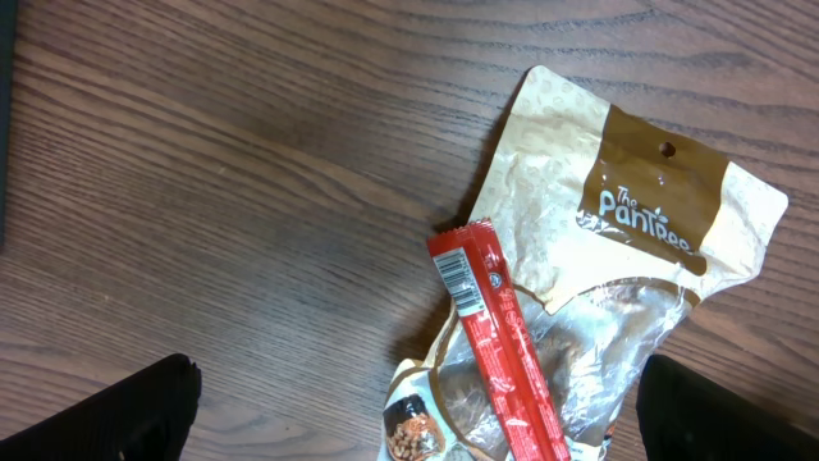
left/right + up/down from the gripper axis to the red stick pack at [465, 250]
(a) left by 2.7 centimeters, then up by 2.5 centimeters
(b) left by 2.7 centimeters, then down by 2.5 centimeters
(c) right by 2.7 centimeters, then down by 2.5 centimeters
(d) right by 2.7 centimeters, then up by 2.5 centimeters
c

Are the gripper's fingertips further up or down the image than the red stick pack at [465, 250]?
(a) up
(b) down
b

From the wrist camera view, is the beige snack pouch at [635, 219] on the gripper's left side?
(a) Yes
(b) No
b

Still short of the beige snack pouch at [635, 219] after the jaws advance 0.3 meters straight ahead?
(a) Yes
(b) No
b

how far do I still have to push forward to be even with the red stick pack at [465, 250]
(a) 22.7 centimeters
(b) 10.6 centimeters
b

